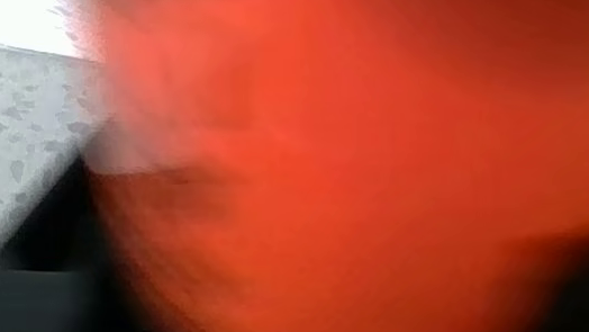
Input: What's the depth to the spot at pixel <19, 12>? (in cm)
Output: 18
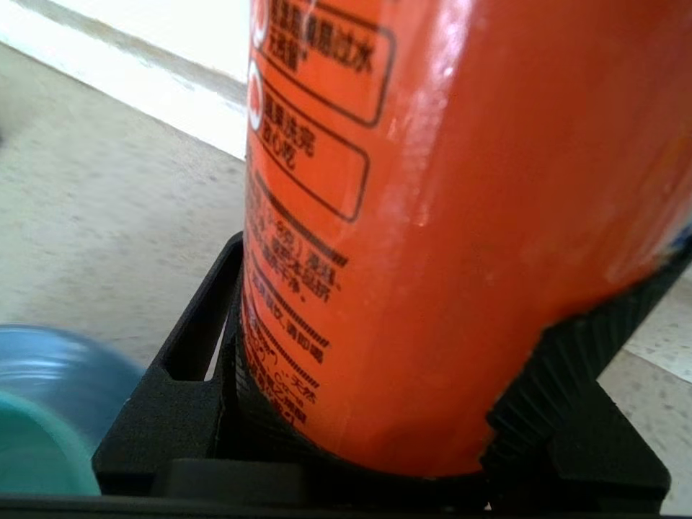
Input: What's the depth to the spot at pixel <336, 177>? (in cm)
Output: 5
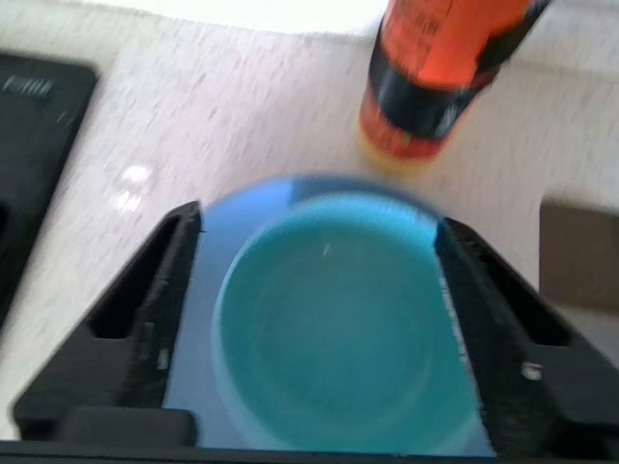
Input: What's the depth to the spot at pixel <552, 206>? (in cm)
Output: 26
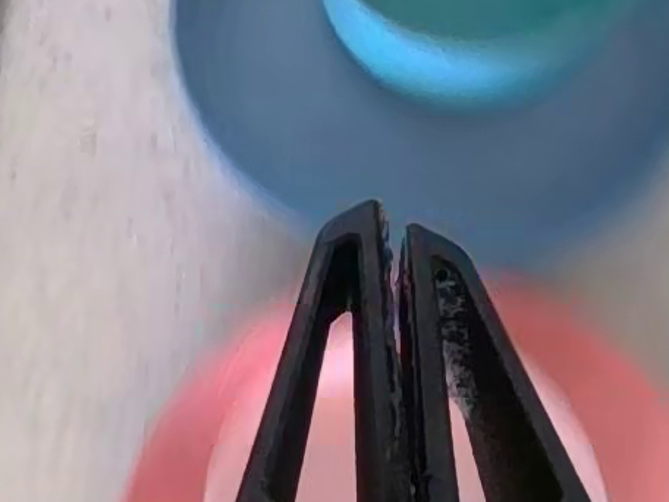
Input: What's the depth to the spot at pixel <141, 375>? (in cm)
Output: 32
